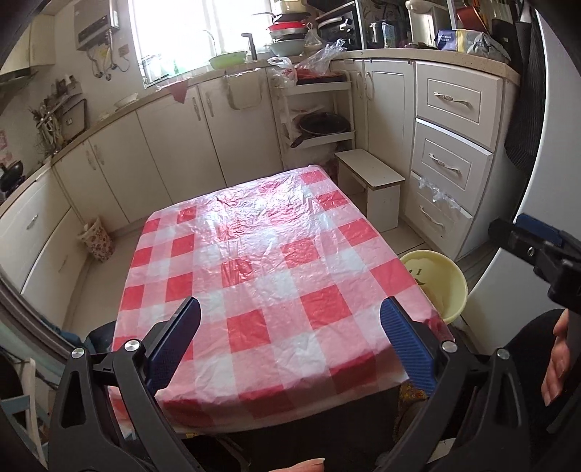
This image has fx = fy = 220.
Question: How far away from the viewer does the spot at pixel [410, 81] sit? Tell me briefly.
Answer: Roughly 56.6 centimeters.

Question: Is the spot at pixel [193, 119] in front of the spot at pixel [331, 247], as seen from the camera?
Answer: nope

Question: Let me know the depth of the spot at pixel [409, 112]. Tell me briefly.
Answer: About 65.4 centimeters from the camera.

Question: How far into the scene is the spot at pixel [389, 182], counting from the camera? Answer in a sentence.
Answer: The depth is 81.1 centimeters.

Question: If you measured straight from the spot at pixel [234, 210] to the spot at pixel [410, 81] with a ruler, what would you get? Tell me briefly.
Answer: Around 74.5 centimeters.

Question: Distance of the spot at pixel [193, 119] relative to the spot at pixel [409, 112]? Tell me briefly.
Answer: 105.0 centimeters or so.

